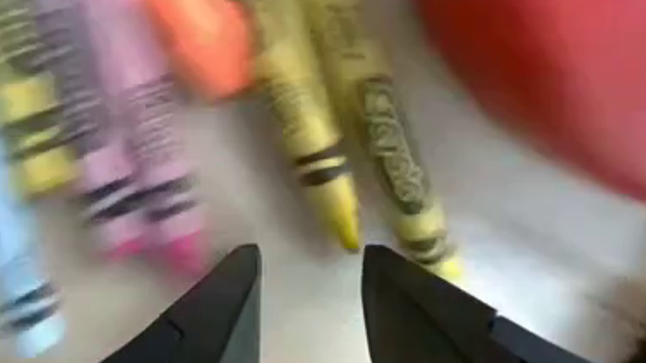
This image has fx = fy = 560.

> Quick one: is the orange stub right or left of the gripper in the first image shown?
left
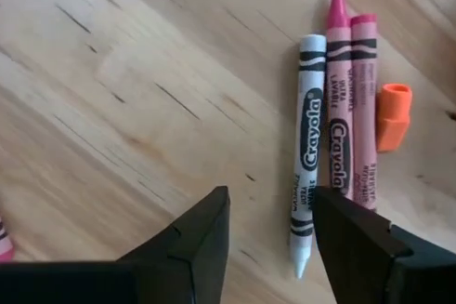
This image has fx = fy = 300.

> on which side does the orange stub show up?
right
